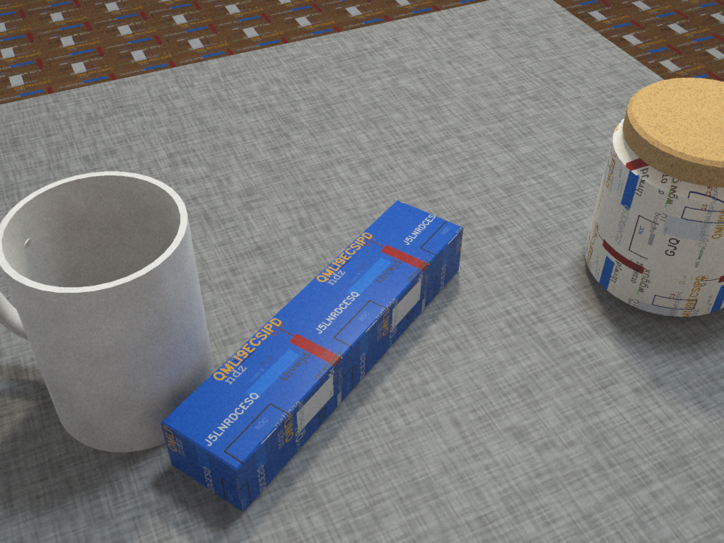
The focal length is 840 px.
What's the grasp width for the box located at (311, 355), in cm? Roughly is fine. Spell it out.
Five centimetres.
